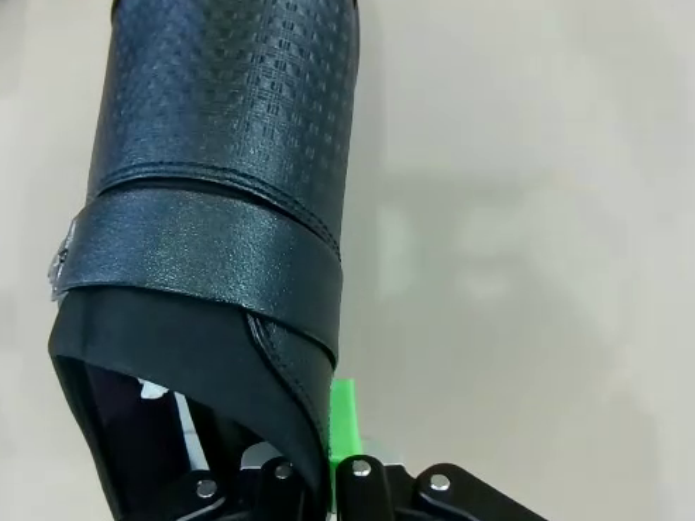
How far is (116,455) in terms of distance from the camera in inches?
4.54

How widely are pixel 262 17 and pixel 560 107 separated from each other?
181 mm

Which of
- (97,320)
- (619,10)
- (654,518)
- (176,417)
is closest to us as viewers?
(97,320)

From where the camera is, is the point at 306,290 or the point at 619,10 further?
the point at 619,10

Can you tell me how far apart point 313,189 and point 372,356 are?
153 mm

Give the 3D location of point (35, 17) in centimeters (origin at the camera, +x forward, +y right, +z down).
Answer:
(23.6, -18.0, -14.4)

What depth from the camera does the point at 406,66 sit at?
234mm

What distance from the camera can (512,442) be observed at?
0.806 ft

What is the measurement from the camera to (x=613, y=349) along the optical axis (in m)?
0.241

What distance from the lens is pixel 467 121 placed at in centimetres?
23.5

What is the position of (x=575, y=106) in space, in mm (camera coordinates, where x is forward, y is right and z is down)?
(232, 115, -77)

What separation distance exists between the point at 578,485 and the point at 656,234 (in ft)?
0.466

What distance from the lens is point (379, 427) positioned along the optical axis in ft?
0.811

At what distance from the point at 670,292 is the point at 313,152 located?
227 mm

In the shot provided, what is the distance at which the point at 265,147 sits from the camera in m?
0.099

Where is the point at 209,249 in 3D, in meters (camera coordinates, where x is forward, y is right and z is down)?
(0.091, -0.025, -0.002)

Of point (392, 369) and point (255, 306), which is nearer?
point (255, 306)

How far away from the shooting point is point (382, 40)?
23.3 cm

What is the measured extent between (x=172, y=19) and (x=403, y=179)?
6.00 inches

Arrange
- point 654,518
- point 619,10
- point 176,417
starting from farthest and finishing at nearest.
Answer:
point 654,518 > point 619,10 > point 176,417

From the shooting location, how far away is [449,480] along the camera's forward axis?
0.101m

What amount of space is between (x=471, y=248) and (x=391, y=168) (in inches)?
2.12

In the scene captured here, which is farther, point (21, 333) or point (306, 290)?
point (21, 333)
